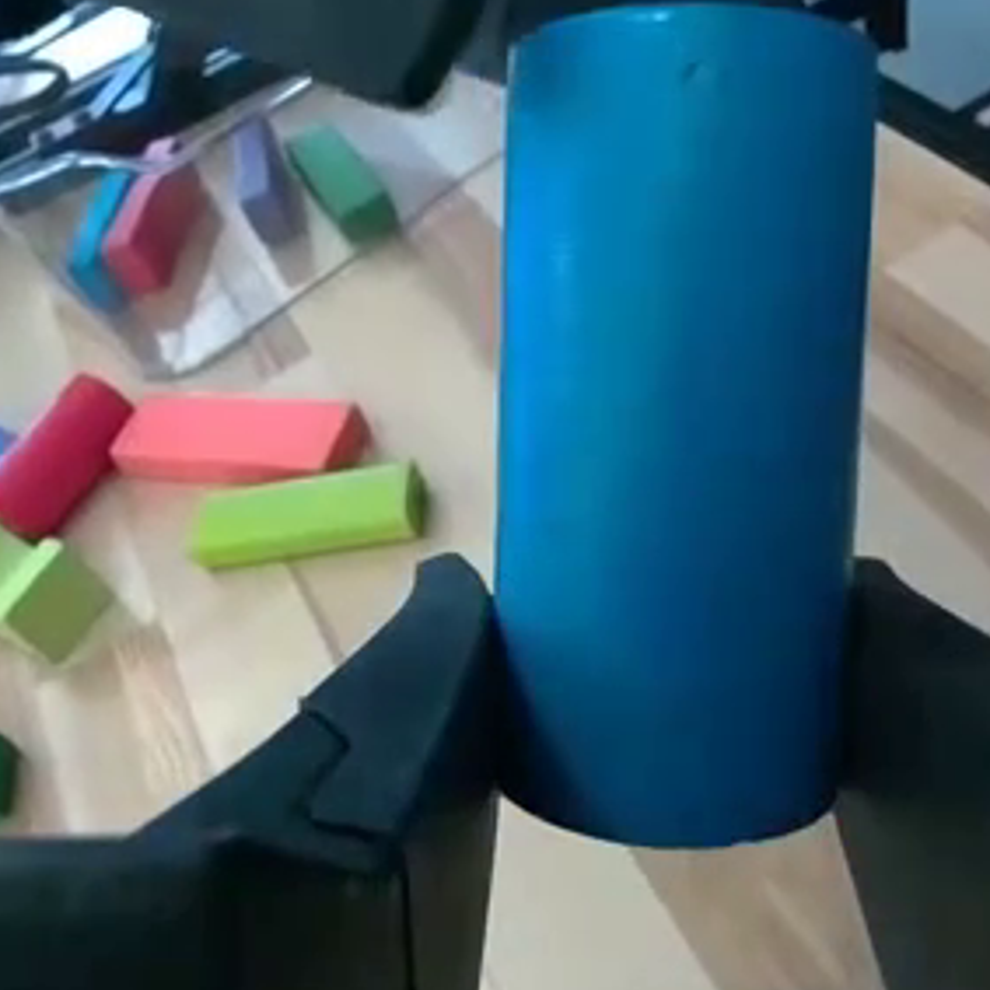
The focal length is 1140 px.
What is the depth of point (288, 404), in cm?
39.3
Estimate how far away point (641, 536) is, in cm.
8.6
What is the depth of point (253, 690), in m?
0.337
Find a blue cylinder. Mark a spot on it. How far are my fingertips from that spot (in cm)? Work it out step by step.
Where the fingertips would meet: at (651, 621), depth ≈ 11.0 cm
Blue cylinder: at (694, 110), depth ≈ 8.2 cm
Forward = object depth − fingertip depth = 8.2 − 11.0 = -2.8 cm
Right of the fingertips ≈ 0.1 cm
Down from the fingertips ≈ -4.2 cm
Straight-line distance = √(forward² + right² + down²) = √((-2.8)² + 0.1² + (-4.2)²) = 5.0 cm
